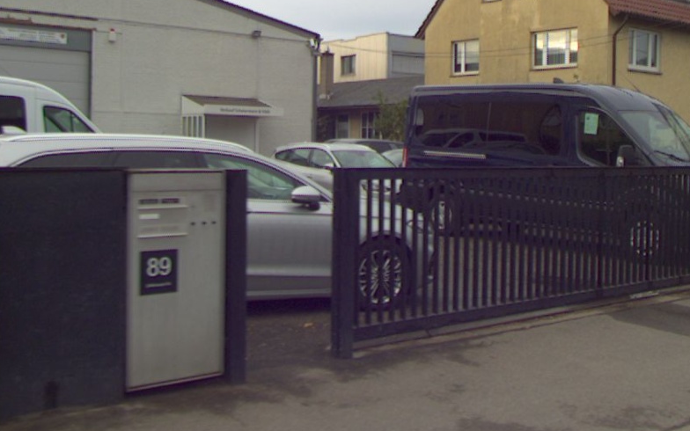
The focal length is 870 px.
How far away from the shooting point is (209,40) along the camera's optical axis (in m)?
28.7

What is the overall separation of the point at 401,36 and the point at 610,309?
63634 mm

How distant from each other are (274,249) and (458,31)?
96.6 ft

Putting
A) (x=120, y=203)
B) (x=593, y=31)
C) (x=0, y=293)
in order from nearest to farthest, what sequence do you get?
1. (x=0, y=293)
2. (x=120, y=203)
3. (x=593, y=31)

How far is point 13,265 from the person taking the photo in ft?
15.1

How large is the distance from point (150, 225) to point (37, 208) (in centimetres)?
71

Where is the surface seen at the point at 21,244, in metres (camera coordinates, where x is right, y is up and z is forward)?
(-1.70, -0.14, 4.59)

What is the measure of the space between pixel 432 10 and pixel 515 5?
433 cm

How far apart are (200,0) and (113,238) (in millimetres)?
24696

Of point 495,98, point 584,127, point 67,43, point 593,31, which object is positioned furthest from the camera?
point 593,31

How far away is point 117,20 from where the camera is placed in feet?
87.4

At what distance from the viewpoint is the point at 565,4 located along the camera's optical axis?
3130cm

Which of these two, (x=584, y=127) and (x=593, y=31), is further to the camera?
(x=593, y=31)

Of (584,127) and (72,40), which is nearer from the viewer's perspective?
(584,127)

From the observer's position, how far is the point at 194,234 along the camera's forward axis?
531cm

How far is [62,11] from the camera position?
25486mm

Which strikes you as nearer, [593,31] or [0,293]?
[0,293]

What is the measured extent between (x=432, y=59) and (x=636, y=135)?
25.4 metres

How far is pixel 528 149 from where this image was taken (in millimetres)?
13185

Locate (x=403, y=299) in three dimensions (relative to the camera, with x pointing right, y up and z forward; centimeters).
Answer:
(54, -75, 823)

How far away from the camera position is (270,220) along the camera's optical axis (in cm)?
732

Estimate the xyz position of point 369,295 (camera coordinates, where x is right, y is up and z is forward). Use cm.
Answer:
(21, -67, 778)

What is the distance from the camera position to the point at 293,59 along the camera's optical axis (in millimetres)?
30917
